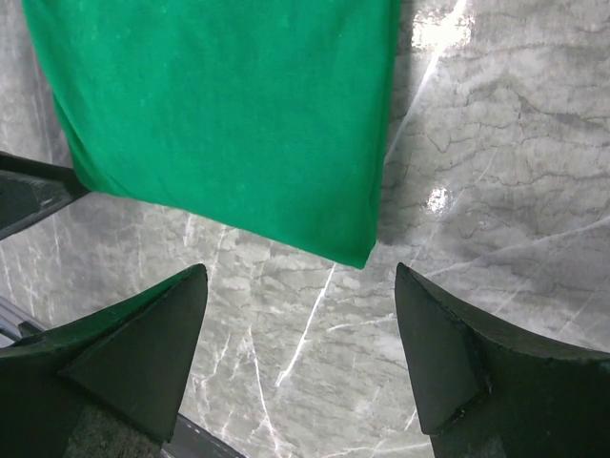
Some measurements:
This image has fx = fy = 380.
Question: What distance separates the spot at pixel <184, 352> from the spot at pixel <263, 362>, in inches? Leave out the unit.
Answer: 6.0

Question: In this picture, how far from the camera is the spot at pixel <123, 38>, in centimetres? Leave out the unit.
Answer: 18.7

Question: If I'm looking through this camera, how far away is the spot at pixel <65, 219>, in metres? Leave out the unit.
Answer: 0.358

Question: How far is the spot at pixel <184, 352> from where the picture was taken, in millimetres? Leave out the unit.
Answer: 122

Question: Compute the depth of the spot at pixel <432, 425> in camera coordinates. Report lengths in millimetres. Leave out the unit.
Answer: 100

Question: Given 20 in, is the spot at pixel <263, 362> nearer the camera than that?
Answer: Yes

